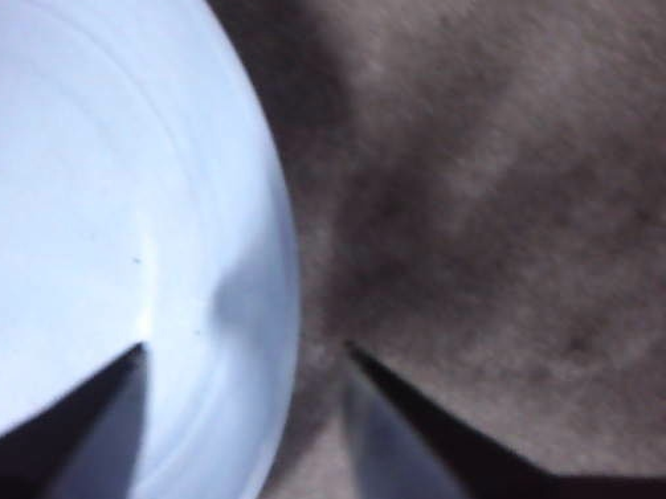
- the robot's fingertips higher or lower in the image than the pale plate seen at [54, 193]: lower
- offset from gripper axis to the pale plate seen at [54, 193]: 51 mm left / 28 mm up
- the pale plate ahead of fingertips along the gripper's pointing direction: 34 mm
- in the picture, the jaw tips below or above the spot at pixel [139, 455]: above
